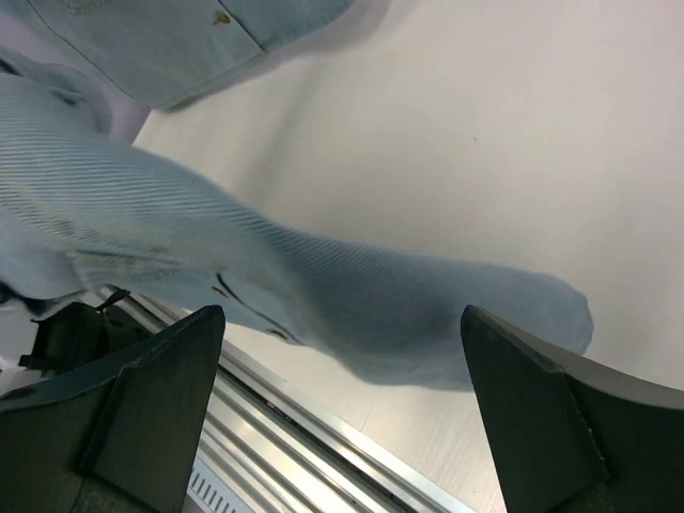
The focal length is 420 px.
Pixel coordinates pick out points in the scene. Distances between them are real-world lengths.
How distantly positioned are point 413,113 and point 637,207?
0.256 metres

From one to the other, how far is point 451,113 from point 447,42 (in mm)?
104

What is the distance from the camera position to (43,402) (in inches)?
2.65

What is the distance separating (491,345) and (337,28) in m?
0.603

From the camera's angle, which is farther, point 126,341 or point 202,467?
point 126,341

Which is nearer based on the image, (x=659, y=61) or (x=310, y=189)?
(x=659, y=61)

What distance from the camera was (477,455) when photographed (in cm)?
36.2

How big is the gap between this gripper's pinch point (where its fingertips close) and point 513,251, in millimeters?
299

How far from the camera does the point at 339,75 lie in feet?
1.872

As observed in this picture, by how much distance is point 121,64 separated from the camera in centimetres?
61.9

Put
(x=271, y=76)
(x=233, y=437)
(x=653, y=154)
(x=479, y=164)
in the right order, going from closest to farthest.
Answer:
(x=653, y=154), (x=479, y=164), (x=233, y=437), (x=271, y=76)

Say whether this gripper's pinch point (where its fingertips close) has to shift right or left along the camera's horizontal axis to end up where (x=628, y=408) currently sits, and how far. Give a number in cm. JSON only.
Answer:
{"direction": "right", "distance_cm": 4.5}

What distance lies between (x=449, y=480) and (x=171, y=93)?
26.34 inches

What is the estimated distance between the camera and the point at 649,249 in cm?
34.9

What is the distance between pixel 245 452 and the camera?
0.465 m

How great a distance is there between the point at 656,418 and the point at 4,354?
1.808 ft

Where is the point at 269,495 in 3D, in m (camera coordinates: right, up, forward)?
(-0.080, -0.246, 0.437)

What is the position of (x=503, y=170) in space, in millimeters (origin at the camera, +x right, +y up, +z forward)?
(161, 93, 427)

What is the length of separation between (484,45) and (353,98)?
0.169 meters

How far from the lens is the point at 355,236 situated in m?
0.483

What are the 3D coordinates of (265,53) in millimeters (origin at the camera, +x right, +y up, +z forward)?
(-116, 296, 595)

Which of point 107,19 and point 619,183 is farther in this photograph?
point 107,19

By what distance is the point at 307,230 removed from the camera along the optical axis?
0.517 meters

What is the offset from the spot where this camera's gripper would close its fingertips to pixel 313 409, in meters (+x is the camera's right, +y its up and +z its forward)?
(-0.033, -0.139, 0.295)

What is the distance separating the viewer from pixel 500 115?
44.6cm

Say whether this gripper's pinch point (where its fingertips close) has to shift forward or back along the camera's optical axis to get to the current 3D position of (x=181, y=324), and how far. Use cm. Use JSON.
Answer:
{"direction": "back", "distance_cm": 2.5}

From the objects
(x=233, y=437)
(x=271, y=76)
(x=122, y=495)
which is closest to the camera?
(x=122, y=495)
